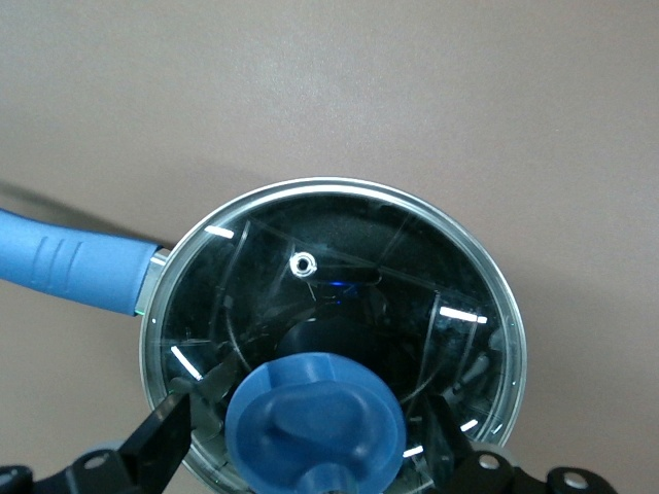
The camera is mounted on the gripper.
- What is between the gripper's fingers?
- The lid's blue knob
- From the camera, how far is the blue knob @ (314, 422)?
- about 14.1 cm
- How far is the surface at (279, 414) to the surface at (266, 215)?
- about 7.8 cm
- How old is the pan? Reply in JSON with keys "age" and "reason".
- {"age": null, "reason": "The photo can't show how old the pan is."}
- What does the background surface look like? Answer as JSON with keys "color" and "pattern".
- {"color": "greyish beige", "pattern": "plain"}
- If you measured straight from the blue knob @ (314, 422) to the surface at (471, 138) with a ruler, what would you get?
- about 18.1 cm
